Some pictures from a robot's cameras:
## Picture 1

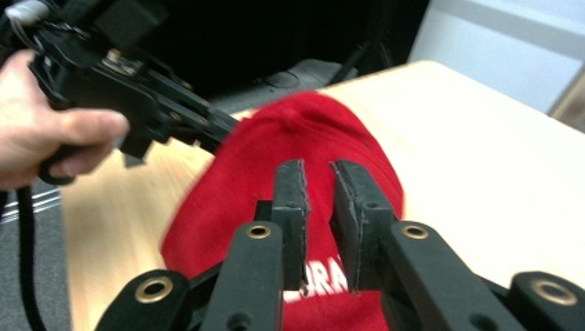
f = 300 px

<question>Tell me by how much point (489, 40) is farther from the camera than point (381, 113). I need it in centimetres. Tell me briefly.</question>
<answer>Looks like 83.8 cm.</answer>
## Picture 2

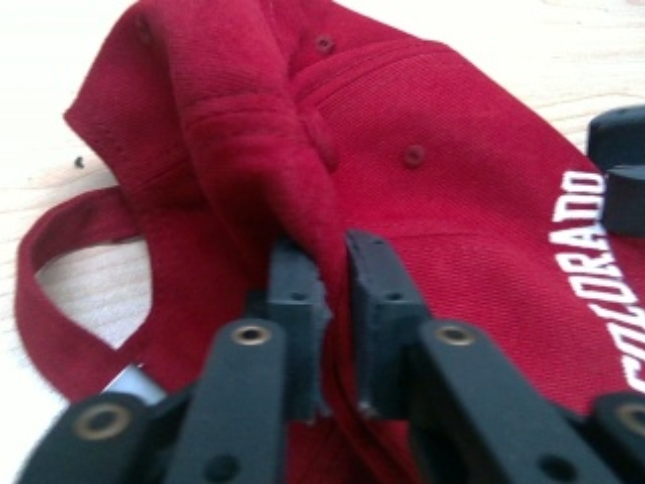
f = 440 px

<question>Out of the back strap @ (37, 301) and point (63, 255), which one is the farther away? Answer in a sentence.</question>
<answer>Point (63, 255) is more distant.</answer>
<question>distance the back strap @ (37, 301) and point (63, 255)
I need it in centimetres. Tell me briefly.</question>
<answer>About 4.3 cm.</answer>
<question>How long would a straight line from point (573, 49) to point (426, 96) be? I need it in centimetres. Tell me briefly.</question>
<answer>Roughly 22.8 cm in a straight line.</answer>
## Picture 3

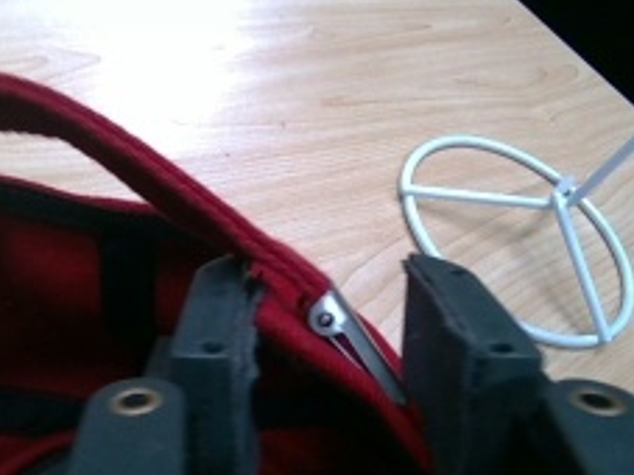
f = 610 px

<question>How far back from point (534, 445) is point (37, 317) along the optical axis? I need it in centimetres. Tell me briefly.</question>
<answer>Close to 8.3 cm.</answer>
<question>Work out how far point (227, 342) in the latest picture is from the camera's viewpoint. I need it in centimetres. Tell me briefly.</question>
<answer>7.7 cm.</answer>
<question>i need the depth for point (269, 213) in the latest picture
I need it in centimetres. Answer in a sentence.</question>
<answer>That's 26.6 cm.</answer>
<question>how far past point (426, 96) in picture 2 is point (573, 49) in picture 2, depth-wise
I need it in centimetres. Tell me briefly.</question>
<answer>16.4 cm behind.</answer>
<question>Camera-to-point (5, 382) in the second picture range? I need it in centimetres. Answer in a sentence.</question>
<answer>Point (5, 382) in the second picture sits about 11.7 cm away.</answer>
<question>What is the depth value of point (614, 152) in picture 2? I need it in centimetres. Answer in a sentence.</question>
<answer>The depth is 17.3 cm.</answer>
